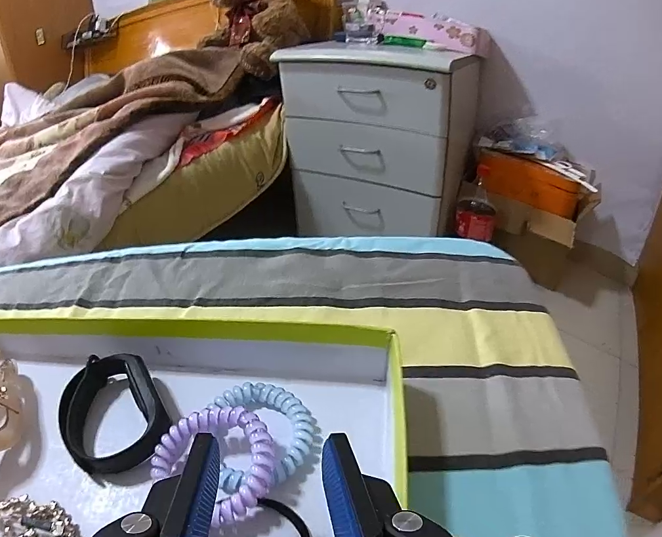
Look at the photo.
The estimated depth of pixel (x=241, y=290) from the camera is 25.1 centimeters.
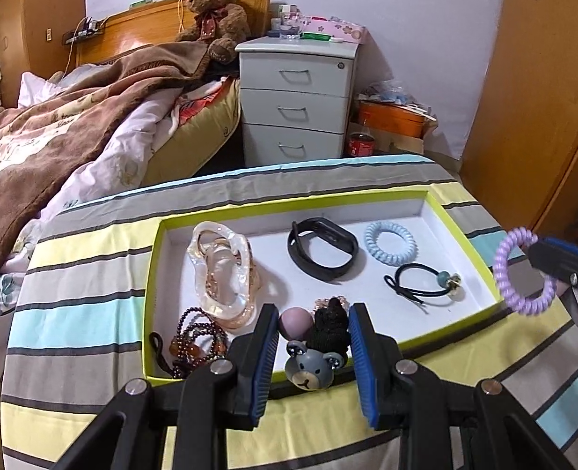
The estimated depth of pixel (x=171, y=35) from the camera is 118.4 centimeters.
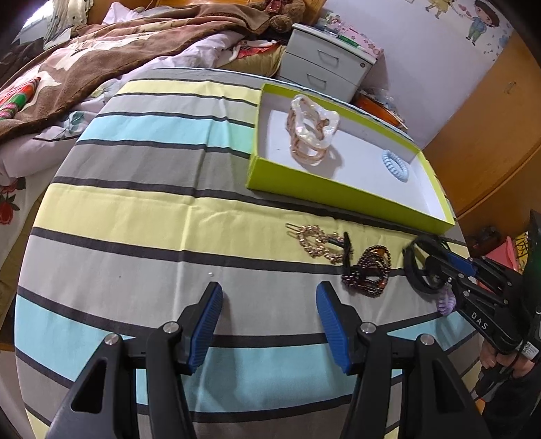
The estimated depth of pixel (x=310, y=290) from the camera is 14.2 centimeters.
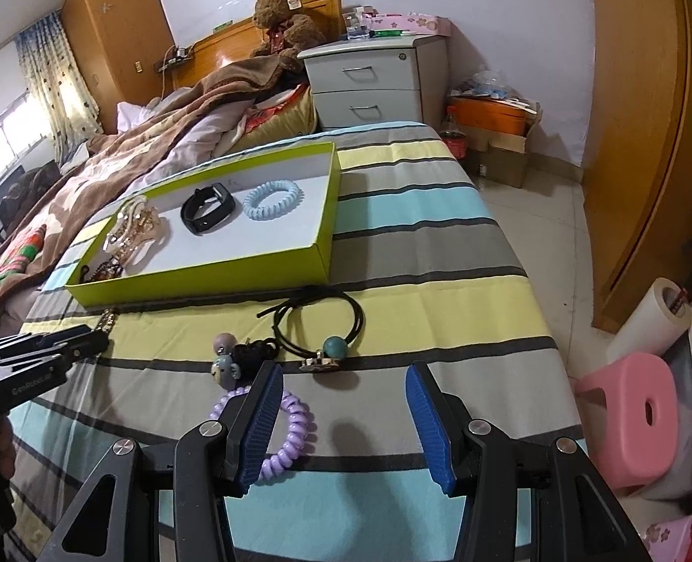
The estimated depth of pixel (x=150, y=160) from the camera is 73.3 centimeters.
